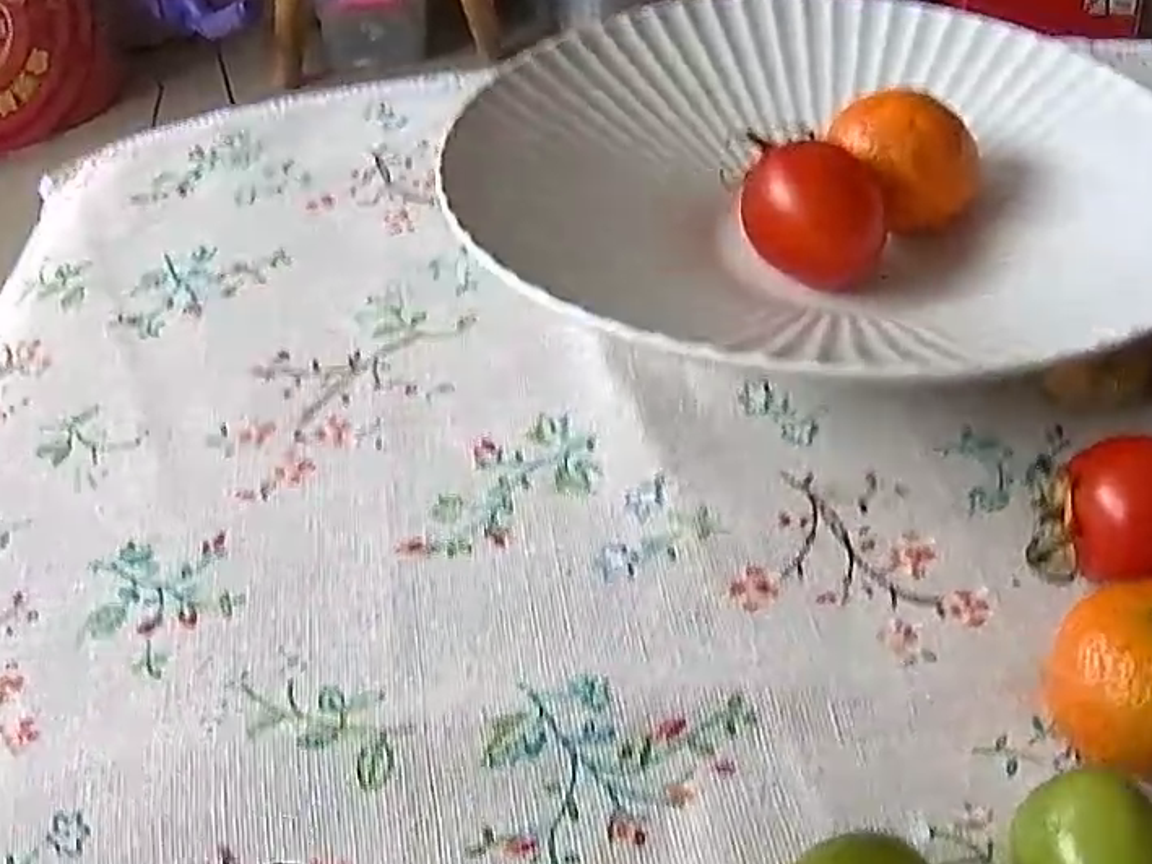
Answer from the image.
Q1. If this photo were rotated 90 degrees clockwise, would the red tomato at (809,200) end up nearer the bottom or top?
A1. bottom

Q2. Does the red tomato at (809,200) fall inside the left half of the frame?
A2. no

